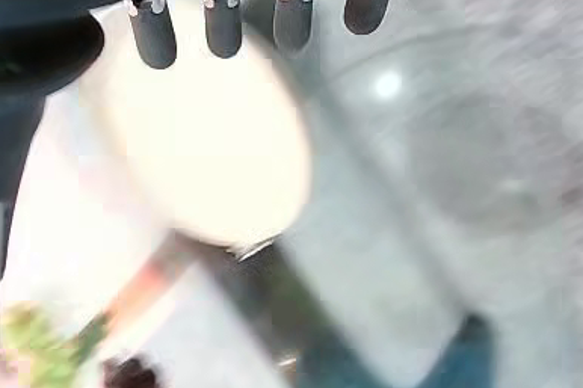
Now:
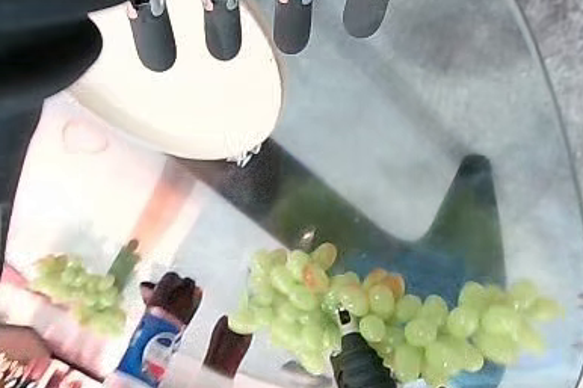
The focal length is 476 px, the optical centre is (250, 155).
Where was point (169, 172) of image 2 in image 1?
[162, 256]
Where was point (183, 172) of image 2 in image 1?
[176, 259]
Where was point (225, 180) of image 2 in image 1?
[216, 277]
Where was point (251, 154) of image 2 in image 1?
[252, 251]
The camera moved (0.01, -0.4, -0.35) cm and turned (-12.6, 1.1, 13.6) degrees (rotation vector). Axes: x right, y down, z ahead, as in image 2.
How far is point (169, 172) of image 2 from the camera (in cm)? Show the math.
Match in image 1: (162, 256)
Lens distortion: small
Without the rotation = (162, 256) rotated by (12.6, -1.1, -13.6) degrees = (168, 169)
Shift in y = 169 - 172 = -3 px, too small to triangulate
Depth ≈ 47.1 cm
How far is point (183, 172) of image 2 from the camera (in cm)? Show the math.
Match in image 1: (176, 259)
Lens distortion: small
Without the rotation = (176, 259) rotated by (12.6, -1.1, -13.6) degrees = (182, 169)
Shift in y = 169 - 172 = -3 px, too small to triangulate
Depth ≈ 46.1 cm
